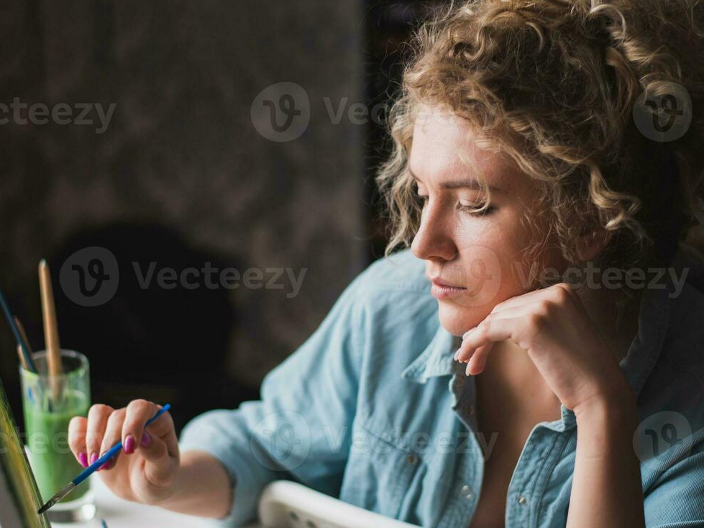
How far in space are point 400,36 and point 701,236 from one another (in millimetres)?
1012

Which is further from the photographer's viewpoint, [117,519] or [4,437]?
[117,519]

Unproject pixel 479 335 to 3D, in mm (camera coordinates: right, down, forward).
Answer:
(143, 80, 1031)

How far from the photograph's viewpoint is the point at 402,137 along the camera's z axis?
132cm

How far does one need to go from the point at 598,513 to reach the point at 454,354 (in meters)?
0.35

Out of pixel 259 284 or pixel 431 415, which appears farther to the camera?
pixel 259 284

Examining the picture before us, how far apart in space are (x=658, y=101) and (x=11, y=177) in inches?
77.7

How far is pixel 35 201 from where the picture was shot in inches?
107

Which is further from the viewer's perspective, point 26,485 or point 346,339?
point 346,339

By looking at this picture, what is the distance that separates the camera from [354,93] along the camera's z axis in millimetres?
2621

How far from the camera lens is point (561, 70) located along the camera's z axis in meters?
1.11

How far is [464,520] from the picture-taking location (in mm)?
1282

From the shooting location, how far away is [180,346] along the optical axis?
2.83 metres

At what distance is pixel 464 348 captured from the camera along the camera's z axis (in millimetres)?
1050

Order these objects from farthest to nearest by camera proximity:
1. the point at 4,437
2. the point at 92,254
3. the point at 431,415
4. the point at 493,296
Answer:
the point at 92,254
the point at 431,415
the point at 493,296
the point at 4,437

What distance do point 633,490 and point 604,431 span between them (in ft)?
0.25

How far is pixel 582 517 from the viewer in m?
0.99

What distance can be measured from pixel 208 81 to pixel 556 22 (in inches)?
69.3

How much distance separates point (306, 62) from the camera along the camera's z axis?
2.68 meters

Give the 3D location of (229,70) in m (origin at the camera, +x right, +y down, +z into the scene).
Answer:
(-0.36, -0.57, 2.72)

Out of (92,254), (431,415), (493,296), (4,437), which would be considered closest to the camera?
(4,437)

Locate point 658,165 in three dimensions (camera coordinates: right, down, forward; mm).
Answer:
(390, -125, 1186)

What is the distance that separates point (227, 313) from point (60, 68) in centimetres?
89
